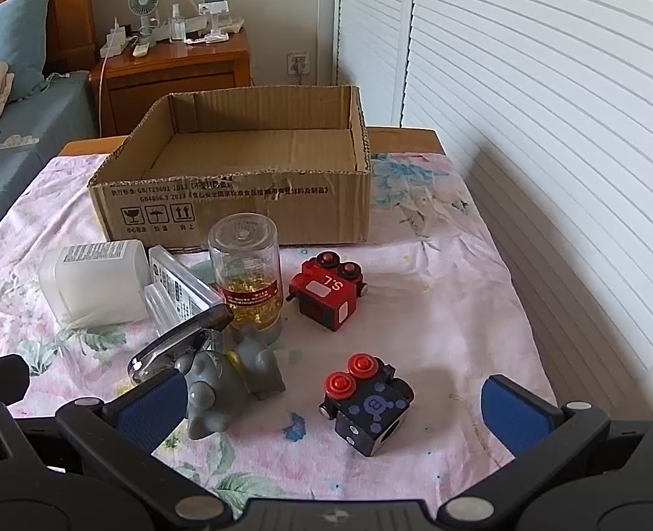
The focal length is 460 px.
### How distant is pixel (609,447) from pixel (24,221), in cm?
58.1 centimetres

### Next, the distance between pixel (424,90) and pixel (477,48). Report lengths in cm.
21.8 centimetres

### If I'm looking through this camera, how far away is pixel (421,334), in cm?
34.2 centimetres

